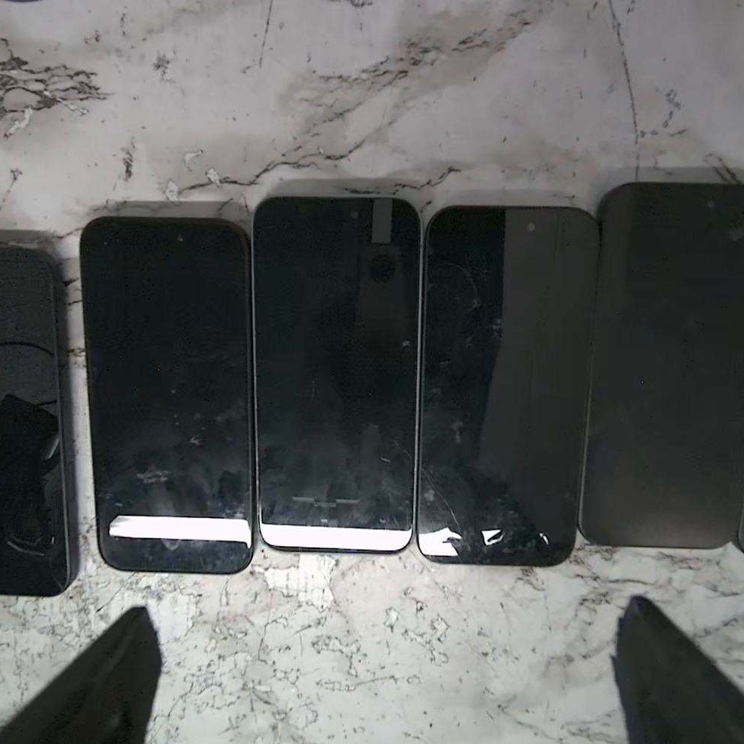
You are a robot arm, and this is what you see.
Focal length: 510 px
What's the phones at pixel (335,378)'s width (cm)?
roughly 6.9 cm
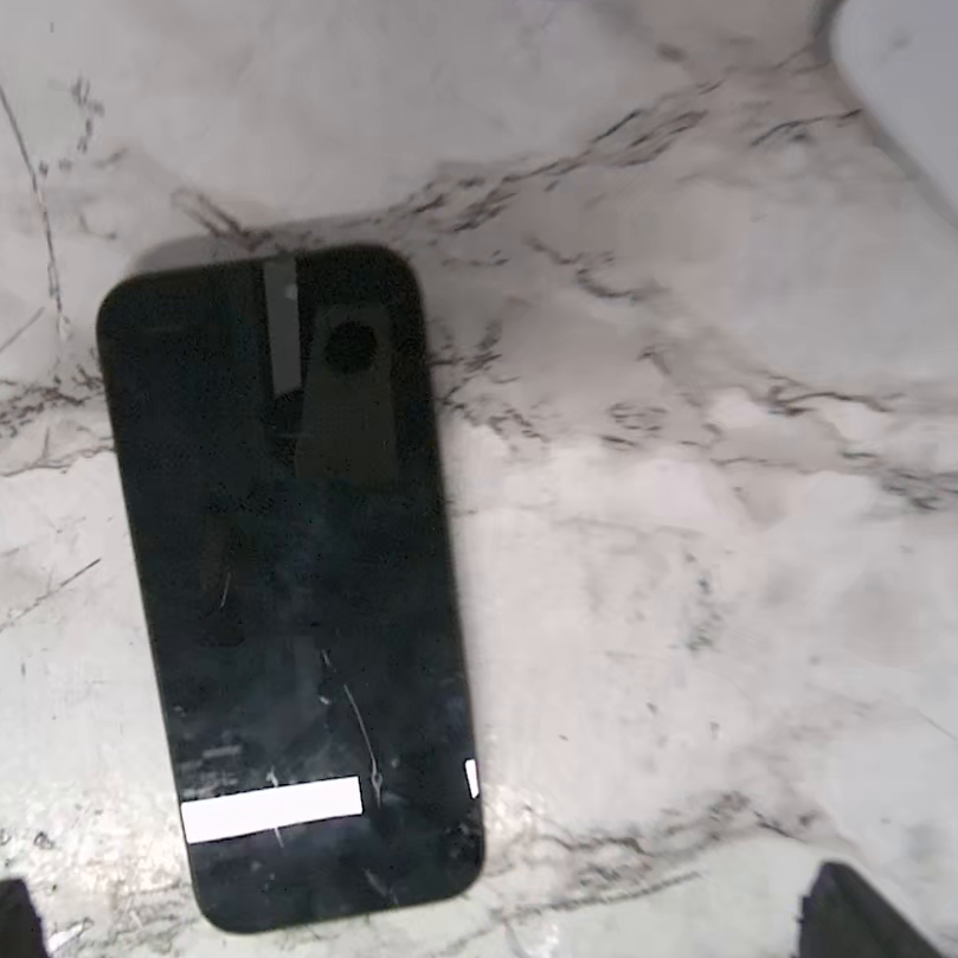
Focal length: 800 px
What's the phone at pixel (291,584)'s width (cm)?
roughly 7.0 cm
